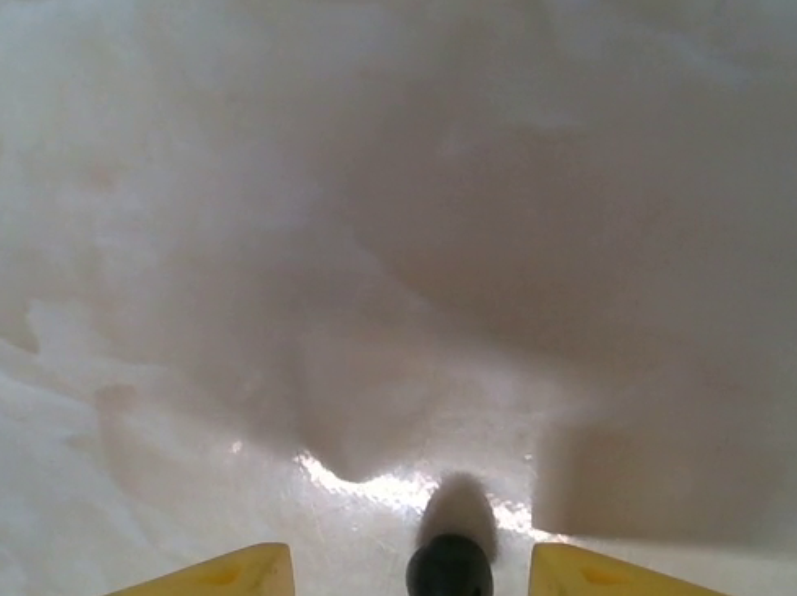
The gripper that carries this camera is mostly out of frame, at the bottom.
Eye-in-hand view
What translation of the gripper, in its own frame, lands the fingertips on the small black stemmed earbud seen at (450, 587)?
0.6 cm to the right, 0.3 cm down, 0.0 cm forward.
